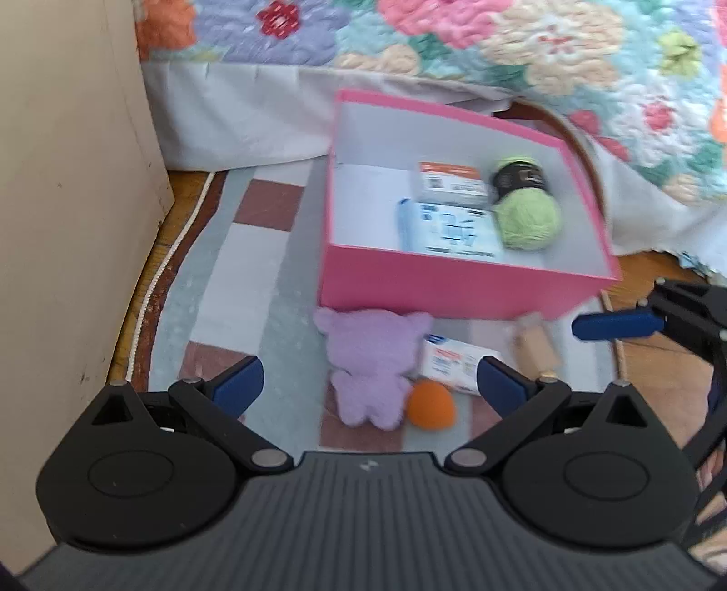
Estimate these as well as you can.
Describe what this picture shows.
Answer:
A black gripper with blue pads is near a purple plush toy, a small orange ball-like object and a few small items on a checked rug, beside an open pink-and-white box holding several things, with a floral quilt behind.
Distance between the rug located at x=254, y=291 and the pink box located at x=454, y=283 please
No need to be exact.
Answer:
Approx. 7 inches.
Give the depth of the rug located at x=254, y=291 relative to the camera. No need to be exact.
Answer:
Approx. 12 inches.
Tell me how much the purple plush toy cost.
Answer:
Can't tell from the photo.
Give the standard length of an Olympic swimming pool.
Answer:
An Olympic swimming pool is 50 metres long.
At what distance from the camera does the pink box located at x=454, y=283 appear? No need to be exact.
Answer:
Approx. 10 inches.
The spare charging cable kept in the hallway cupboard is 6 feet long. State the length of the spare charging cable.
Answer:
The spare charging cable is 6 feet long.
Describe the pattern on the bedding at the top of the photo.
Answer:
It has a colourful pattern of large flowers.
